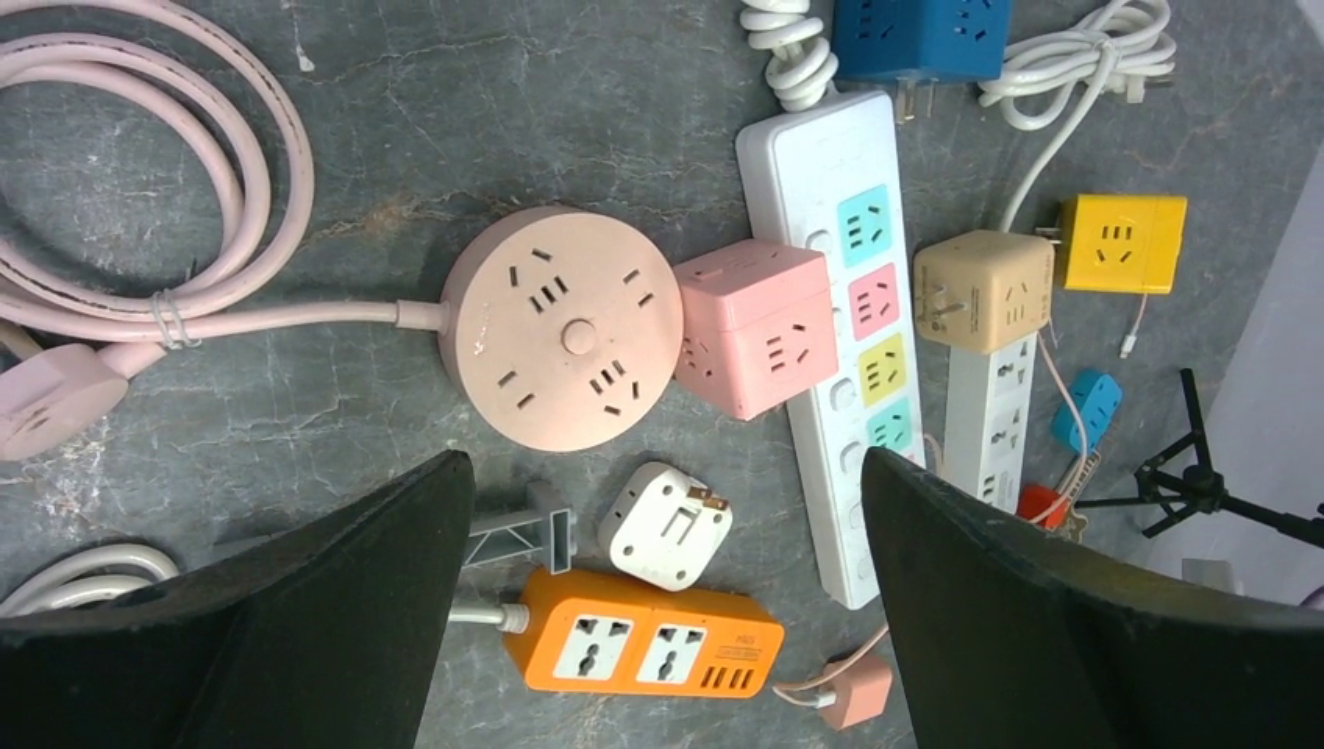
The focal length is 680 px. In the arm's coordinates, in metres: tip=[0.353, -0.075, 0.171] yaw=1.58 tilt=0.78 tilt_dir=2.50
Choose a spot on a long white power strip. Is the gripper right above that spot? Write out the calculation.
Long white power strip: pixel (990, 378)
Spot straight below the gripper: (490, 342)
Gap right in the image: about 0.317 m
Gap up in the image: about -0.066 m
Image right, in the arm's axes = (cos(yaw), sin(yaw)) = (cos(1.58), sin(1.58)) = (-0.009, 1.000)
Image up, in the arm's axes = (-sin(yaw), cos(yaw)) = (-1.000, -0.009)
Move = gap right * image right + gap up * image up = 0.317 * (-0.009, 1.000) + (-0.066) * (-1.000, -0.009) = (0.063, 0.318) m
Target = tip + move = (0.353, -0.075) + (0.063, 0.318) = (0.416, 0.243) m
Distance to move = sqrt(0.063^2 + 0.318^2) = 0.324 m
Lined up (within 0.02 m)? 0.324 >= 0.02, so no
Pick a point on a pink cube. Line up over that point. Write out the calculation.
Pink cube: pixel (761, 342)
Spot straight below the gripper: (490, 342)
Gap right in the image: about 0.106 m
Gap up in the image: about -0.008 m
Image right, in the arm's axes = (cos(yaw), sin(yaw)) = (cos(1.58), sin(1.58)) = (-0.009, 1.000)
Image up, in the arm's axes = (-sin(yaw), cos(yaw)) = (-1.000, -0.009)
Move = gap right * image right + gap up * image up = 0.106 * (-0.009, 1.000) + (-0.008) * (-1.000, -0.009) = (0.007, 0.106) m
Target = tip + move = (0.353, -0.075) + (0.007, 0.106) = (0.360, 0.031) m
Distance to move = sqrt(0.007^2 + 0.106^2) = 0.106 m
Already lined up (within 0.02 m)? 0.106 >= 0.02, so no
